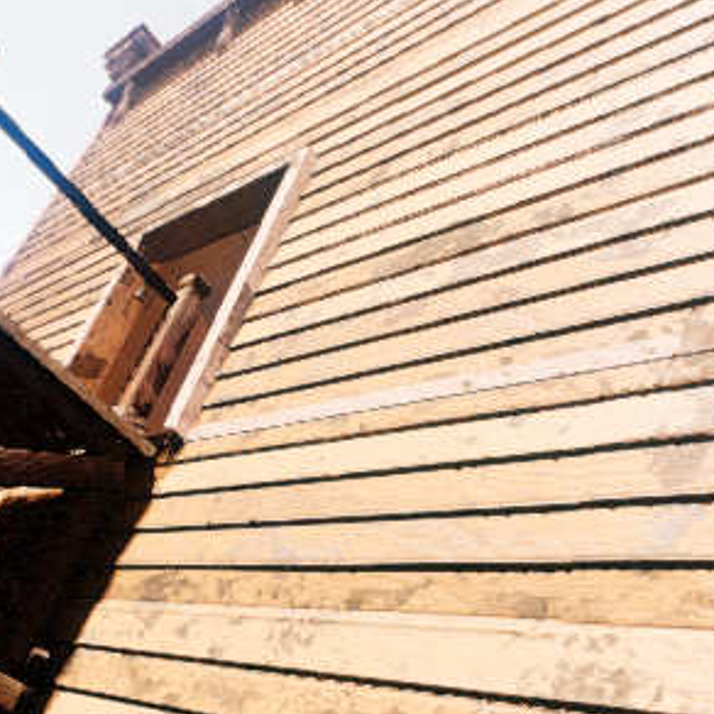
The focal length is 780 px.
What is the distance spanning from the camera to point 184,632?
120 inches

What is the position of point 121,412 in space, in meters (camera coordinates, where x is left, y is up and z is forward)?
(1.22, -0.28, 3.93)

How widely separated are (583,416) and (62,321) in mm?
4924

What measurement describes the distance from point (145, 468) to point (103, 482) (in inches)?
18.9

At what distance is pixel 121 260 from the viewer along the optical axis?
21.5 feet

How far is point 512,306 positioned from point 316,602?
1436 millimetres

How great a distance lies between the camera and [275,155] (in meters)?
6.05

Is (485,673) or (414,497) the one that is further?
(414,497)

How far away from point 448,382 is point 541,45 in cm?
233

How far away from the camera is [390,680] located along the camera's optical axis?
95.0 inches

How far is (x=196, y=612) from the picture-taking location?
3091 millimetres

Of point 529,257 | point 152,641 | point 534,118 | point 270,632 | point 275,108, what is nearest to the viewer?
point 270,632

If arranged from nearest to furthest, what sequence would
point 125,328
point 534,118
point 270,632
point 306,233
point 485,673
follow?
point 485,673 → point 270,632 → point 534,118 → point 306,233 → point 125,328

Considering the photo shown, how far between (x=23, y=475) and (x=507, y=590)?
2.13 m

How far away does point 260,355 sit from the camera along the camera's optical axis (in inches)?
167

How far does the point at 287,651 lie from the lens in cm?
270

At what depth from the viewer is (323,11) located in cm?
762

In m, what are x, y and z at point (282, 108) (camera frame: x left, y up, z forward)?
(0.64, 1.91, 6.63)

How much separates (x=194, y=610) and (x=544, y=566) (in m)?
1.46

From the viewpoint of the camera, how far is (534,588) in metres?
2.43

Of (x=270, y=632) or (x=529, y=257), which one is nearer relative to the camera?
(x=270, y=632)

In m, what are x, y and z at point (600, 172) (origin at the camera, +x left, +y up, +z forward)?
(-0.96, 0.72, 3.69)

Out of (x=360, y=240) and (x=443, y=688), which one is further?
(x=360, y=240)
